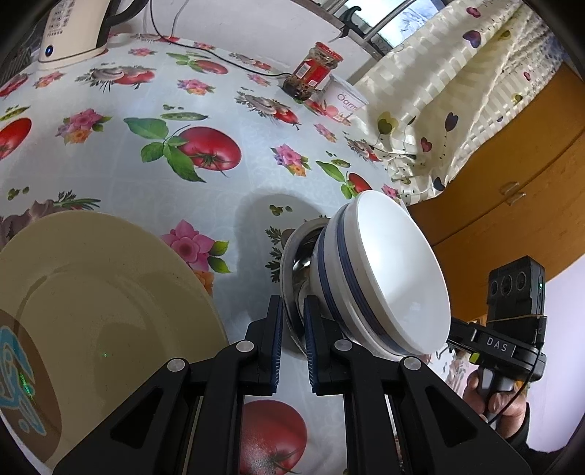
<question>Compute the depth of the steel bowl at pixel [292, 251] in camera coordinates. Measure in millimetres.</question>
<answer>143</answer>
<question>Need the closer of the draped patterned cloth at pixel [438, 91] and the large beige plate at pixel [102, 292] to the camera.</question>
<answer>large beige plate</answer>
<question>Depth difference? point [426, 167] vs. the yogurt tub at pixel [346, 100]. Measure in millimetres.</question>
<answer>190</answer>
